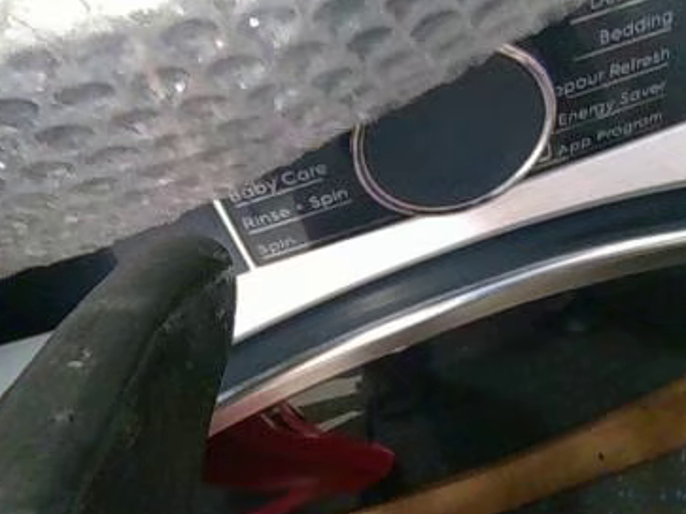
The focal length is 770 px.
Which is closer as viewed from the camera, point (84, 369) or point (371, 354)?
point (84, 369)

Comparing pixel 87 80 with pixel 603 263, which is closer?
pixel 87 80

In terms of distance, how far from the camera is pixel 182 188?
0.136 m

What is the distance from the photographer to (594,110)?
206 mm

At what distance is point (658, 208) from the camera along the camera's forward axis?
0.258m

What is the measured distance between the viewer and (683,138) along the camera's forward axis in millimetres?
232

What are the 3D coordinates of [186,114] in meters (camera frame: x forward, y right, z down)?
(0.111, -0.022, -0.020)

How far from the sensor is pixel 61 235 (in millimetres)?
151

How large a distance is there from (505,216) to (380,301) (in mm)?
52

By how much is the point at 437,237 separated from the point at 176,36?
0.519 feet

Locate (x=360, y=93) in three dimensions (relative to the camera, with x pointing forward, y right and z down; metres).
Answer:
(0.125, 0.003, -0.027)

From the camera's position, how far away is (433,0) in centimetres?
10.4

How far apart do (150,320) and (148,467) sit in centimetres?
1.4

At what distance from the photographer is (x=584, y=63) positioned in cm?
18.9

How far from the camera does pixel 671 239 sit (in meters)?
0.258

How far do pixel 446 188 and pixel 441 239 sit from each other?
48 mm

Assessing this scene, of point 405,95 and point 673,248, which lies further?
point 673,248
